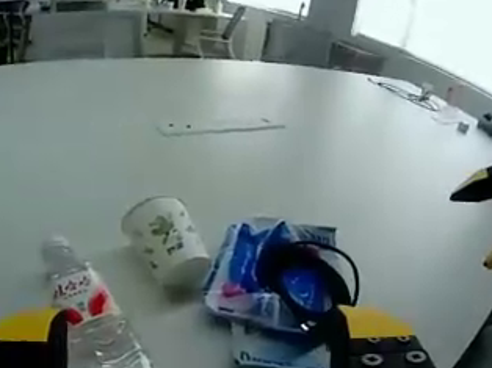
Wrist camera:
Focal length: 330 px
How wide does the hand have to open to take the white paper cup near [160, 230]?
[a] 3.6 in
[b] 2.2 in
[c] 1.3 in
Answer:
[b]
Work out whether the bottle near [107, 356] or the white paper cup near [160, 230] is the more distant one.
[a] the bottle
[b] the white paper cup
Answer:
[b]
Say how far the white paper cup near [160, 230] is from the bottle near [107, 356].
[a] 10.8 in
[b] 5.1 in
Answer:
[b]
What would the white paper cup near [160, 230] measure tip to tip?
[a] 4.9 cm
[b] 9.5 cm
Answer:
[b]
